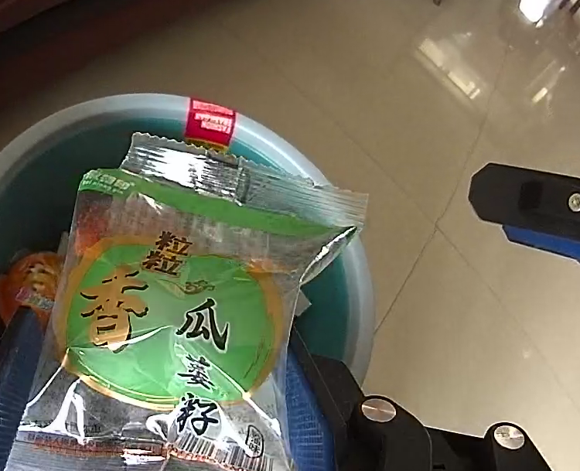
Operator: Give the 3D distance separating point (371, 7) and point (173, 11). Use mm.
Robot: 849 mm
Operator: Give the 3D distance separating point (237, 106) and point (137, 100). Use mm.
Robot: 652 mm
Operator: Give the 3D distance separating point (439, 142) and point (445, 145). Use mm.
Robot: 18 mm
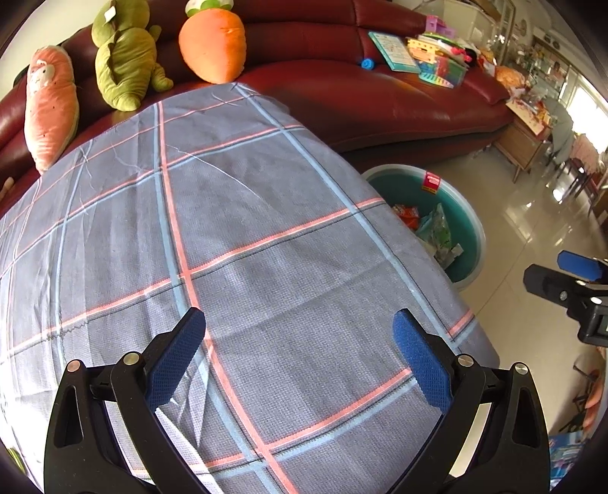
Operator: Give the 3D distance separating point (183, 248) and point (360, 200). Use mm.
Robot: 176 mm
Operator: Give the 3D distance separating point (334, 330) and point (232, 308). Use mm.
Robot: 77 mm
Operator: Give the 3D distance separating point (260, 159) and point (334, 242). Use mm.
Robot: 136 mm
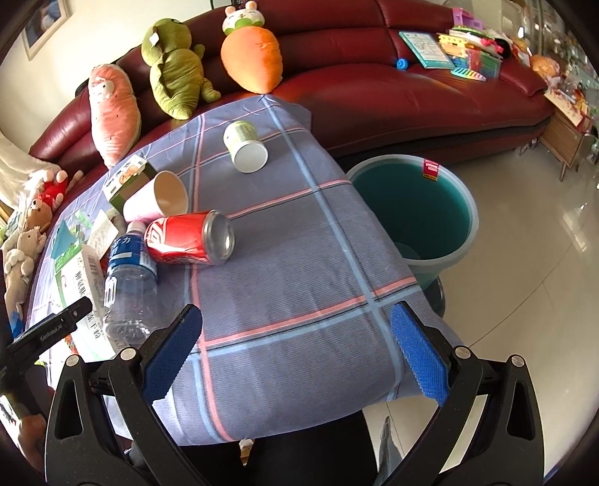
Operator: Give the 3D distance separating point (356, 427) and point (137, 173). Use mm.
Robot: 484 mm
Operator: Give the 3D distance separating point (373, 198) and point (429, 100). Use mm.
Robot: 467 mm
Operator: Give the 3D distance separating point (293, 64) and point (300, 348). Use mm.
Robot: 1070 mm
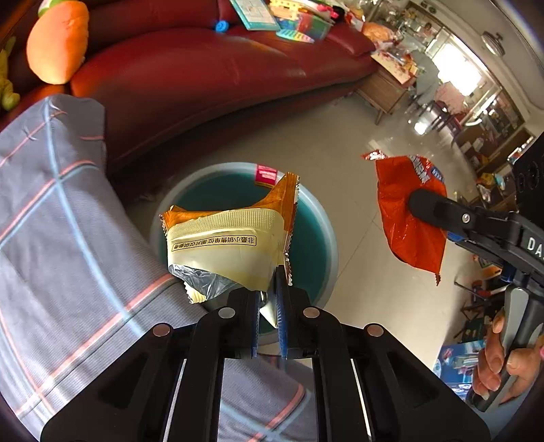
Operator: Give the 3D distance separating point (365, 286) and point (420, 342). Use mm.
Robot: 541 mm
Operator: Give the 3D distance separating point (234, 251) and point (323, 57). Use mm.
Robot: 1030 mm
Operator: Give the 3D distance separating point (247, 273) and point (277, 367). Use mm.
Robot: 180 mm
